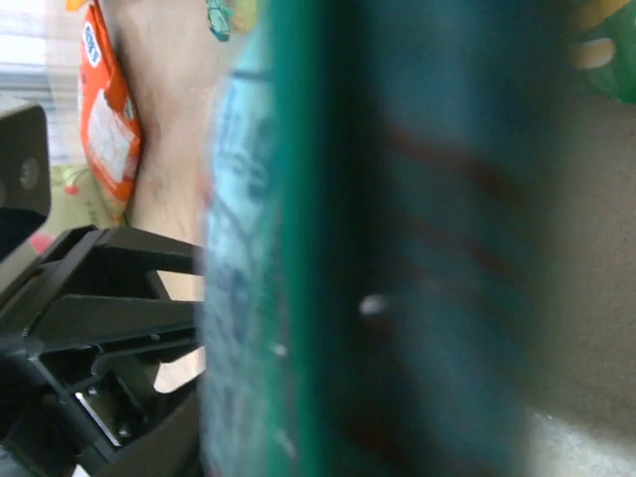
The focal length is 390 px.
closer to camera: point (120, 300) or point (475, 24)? point (475, 24)
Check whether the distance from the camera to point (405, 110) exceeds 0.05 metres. yep
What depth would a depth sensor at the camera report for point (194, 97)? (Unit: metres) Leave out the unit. 0.227
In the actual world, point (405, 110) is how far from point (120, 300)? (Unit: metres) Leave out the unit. 0.103
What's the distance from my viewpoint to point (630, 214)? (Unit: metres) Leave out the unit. 0.075
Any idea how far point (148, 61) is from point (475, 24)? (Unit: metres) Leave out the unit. 0.256
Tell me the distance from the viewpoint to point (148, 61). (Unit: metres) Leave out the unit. 0.278
